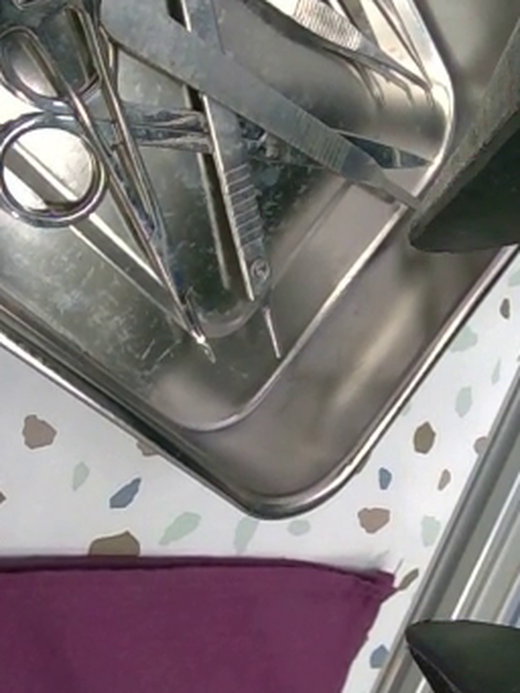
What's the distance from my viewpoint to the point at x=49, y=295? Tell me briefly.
21.2 centimetres or so.
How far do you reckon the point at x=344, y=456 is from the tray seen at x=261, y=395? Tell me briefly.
They're about 4.1 centimetres apart.
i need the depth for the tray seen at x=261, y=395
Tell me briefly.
Around 26.4 centimetres.
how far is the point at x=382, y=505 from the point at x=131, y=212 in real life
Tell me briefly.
Just about 17.4 centimetres.
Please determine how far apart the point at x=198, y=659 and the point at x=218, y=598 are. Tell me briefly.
The distance is about 2.6 centimetres.
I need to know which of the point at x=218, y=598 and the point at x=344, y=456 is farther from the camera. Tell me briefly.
It's the point at x=218, y=598.
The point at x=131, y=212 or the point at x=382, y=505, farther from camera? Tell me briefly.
The farther one is the point at x=382, y=505.
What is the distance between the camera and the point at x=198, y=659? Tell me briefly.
Roughly 28.4 centimetres from the viewpoint.
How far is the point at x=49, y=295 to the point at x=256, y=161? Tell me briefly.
Estimated: 6.9 centimetres.
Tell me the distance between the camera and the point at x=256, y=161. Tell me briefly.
Looks like 23.3 centimetres.
